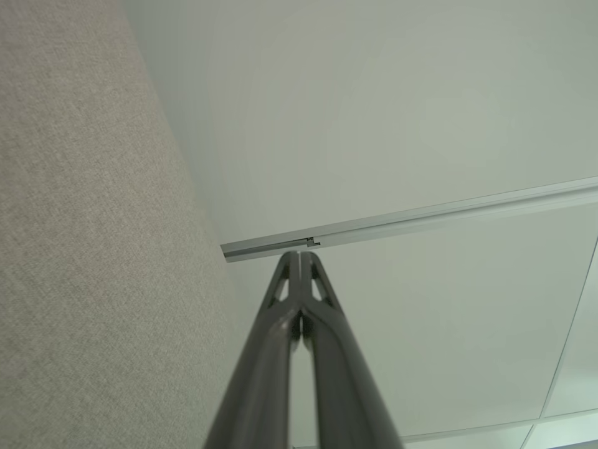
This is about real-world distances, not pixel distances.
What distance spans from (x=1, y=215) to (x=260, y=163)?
0.564 m

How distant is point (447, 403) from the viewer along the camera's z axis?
107.3 centimetres

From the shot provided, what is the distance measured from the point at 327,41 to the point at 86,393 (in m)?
0.627

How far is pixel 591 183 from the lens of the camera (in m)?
0.704

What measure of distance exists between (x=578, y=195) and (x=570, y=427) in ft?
3.598

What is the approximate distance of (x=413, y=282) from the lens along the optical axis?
2.753ft

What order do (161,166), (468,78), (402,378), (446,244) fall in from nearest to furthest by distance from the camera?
1. (161,166)
2. (468,78)
3. (446,244)
4. (402,378)

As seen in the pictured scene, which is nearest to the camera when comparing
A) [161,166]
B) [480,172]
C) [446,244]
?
[161,166]

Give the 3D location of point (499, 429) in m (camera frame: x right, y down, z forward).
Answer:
(0.811, 0.829, 1.146)

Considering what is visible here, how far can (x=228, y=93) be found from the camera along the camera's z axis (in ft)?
2.038

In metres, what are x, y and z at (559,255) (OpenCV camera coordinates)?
(0.708, 0.085, 0.797)

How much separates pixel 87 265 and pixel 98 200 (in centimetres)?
4.5

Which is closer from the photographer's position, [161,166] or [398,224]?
[161,166]

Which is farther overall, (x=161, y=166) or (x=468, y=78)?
(x=468, y=78)

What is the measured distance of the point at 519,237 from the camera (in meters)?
0.774

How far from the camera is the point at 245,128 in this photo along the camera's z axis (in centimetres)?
65.2

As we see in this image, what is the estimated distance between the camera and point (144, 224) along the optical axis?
9.76 inches

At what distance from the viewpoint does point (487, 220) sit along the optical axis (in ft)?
2.473

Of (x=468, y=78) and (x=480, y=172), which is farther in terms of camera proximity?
(x=480, y=172)

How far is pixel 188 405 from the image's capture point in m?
0.252

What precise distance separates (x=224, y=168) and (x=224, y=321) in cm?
41.2

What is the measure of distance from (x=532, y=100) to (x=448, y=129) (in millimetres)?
180

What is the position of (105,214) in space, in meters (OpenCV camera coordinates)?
(-0.130, -0.007, 0.207)
